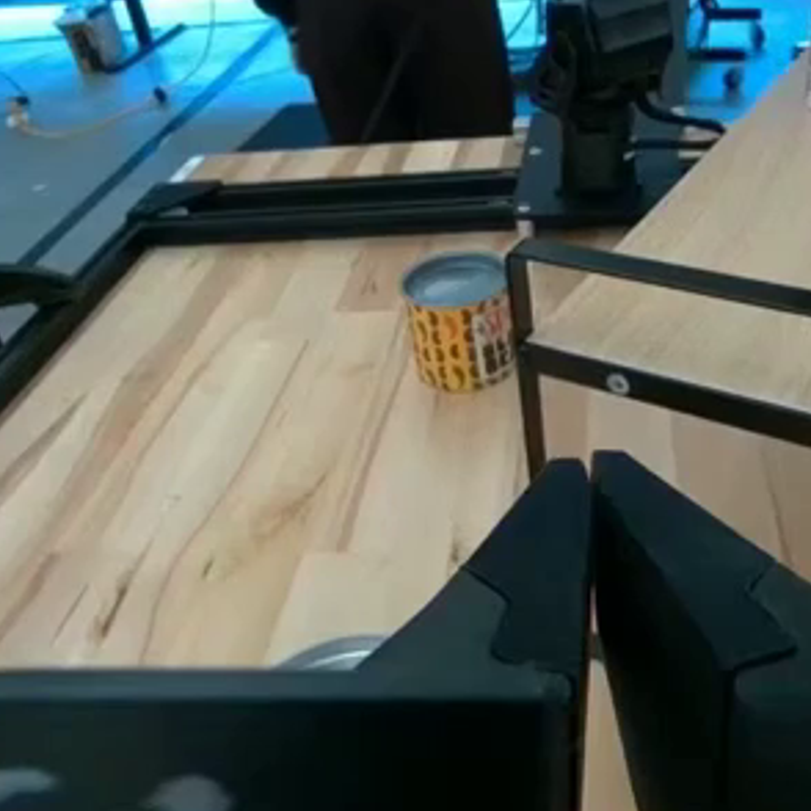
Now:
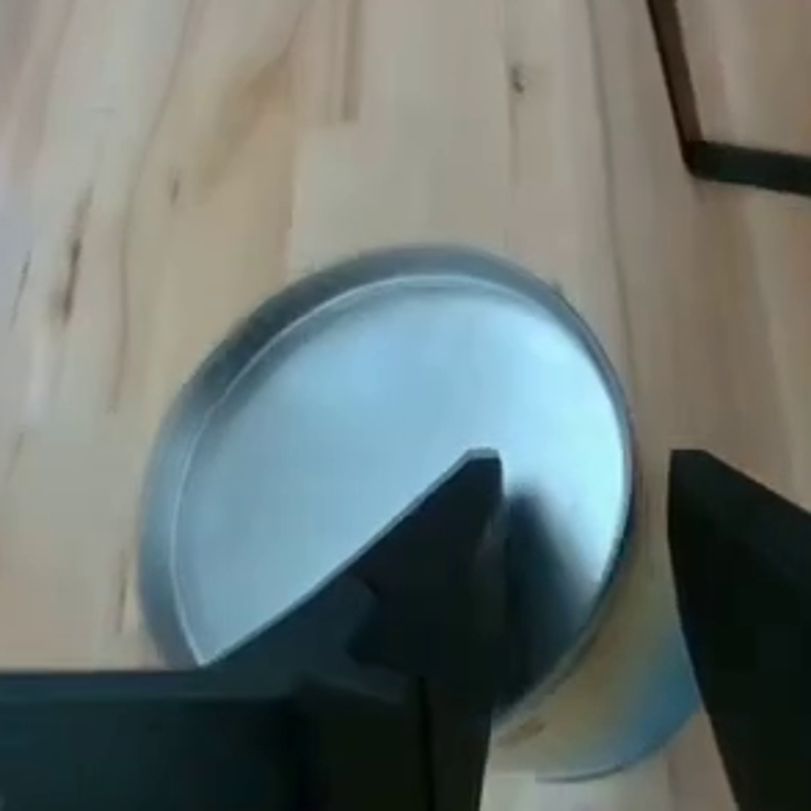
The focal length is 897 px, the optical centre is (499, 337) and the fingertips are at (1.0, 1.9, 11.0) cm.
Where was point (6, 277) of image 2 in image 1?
[64, 597]
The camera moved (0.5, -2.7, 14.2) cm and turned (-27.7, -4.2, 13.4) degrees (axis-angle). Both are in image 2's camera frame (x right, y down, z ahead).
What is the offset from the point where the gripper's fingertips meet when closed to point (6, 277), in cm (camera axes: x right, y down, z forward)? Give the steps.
Match in image 1: (64, 597)
Lens distortion: small
Without the rotation = (64, 597) rotated by (27.7, 4.2, -13.4) degrees = (176, 237)
Disparity in x = 176 - 6 = 170 px
Pixels from centre = 176 - 499 = -323 px
Depth = (focal length · move right - pixels from centre · move ahead) / disparity = (897 · 0.5 - (-323) · 14.2) / 170 = (448.5 - (-4586.6)) / 170 = 5035.1 / 170 = 29.6 cm
Right of the camera = (x - centre x) · depth / focal length = (6 - 499) · 29.6 / 897 = -16.3 cm
Down from the camera = (y - centre y) · depth / focal length = (277 - 337) · 29.6 / 897 = -2.0 cm
From the fingertips = (right, down, depth) - fingertips = (-16.3, -2.0, 29.6) - (1.0, 1.9, 11.0) = (-17.3, -3.9, 18.6) cm
Would the fingertips close on that exact spot? no
